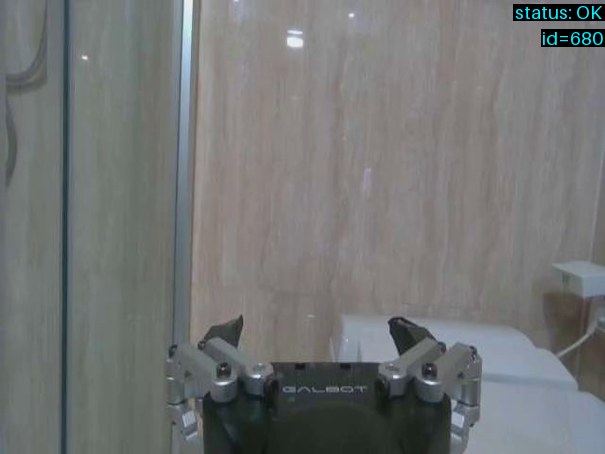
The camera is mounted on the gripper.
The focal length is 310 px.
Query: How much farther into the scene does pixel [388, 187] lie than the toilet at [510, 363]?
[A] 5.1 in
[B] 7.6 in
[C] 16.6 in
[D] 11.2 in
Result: [D] 11.2 in
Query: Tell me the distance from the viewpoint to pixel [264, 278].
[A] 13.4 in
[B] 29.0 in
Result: [B] 29.0 in
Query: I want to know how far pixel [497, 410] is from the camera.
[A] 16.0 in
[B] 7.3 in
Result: [A] 16.0 in
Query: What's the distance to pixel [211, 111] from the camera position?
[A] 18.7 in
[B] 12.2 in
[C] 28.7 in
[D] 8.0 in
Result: [C] 28.7 in
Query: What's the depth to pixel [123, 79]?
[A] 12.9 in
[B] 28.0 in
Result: [B] 28.0 in
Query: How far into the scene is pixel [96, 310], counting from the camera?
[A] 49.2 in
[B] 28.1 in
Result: [B] 28.1 in
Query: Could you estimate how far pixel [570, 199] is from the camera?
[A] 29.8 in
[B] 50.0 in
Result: [A] 29.8 in
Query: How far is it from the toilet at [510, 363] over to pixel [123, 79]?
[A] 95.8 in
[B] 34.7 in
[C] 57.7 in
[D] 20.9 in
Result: [B] 34.7 in
